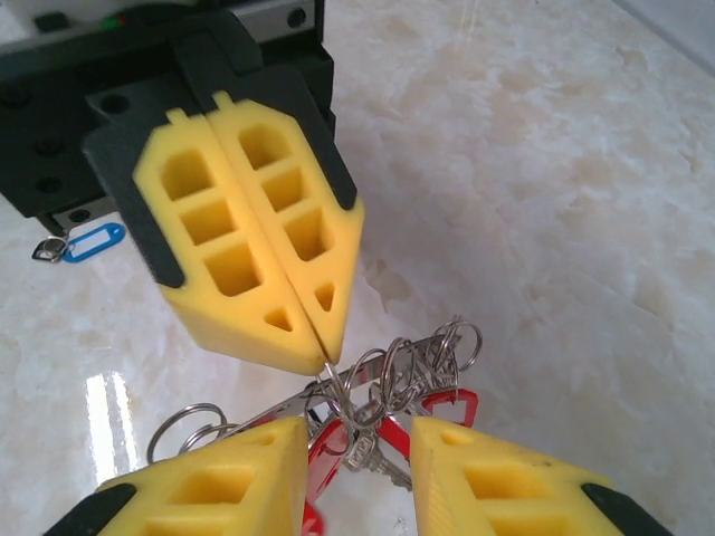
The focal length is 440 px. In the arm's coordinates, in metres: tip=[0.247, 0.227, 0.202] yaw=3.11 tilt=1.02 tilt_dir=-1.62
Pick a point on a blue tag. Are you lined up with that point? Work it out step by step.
Blue tag: pixel (85, 246)
Where the gripper would land if lowered vertically: (352, 511)
Offset right in the image ≈ -0.208 m
Offset up in the image ≈ 0.183 m
Image right, in the arm's axes = (cos(yaw), sin(yaw)) = (cos(3.11), sin(3.11)) = (-1.000, 0.032)
Image up, in the arm's axes = (-sin(yaw), cos(yaw)) = (-0.032, -1.000)
Move = offset right × image right + offset up × image up = -0.208 × (-1.000, 0.032) + 0.183 × (-0.032, -1.000) = (0.202, -0.190) m
Goal = tip + move = (0.247, 0.227) + (0.202, -0.190) = (0.449, 0.037) m
Length of the move = √(0.202² + (-0.190)²) = 0.277 m
Lined up (within 0.02 m)? 0.277 ≥ 0.02, so no
